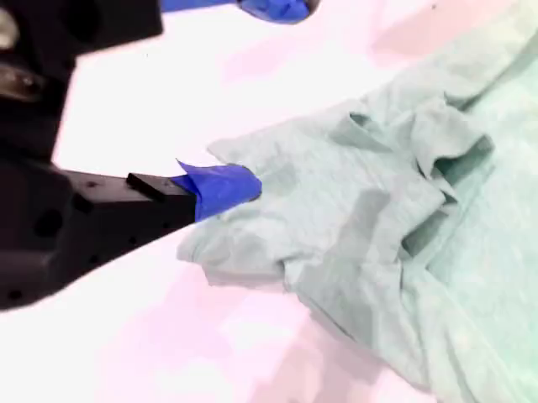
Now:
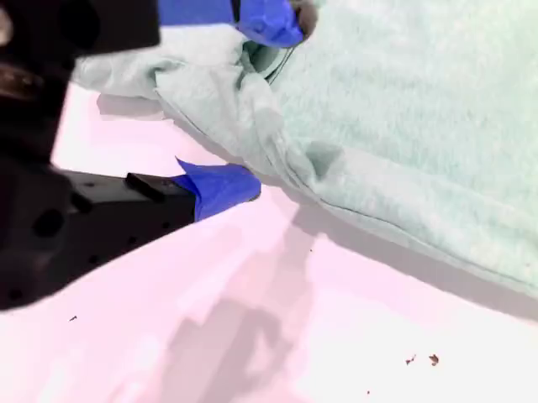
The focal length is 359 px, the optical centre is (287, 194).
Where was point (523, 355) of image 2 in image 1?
out of view
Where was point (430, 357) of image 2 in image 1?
out of view
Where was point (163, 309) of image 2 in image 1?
out of view
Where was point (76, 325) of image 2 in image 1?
out of view
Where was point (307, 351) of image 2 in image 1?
out of view
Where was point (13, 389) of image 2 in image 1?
out of view
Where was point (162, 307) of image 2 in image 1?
out of view
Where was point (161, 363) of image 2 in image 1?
out of view
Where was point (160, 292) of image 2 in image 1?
out of view
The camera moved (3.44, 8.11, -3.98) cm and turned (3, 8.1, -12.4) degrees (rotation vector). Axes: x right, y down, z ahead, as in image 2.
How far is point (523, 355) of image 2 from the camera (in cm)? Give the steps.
Same point in image 1: out of view, so can't triangulate
Estimated depth ~ 10.5 cm
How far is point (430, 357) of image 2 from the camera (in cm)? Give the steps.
Same point in image 1: out of view, so can't triangulate
Estimated depth ~ 11.4 cm
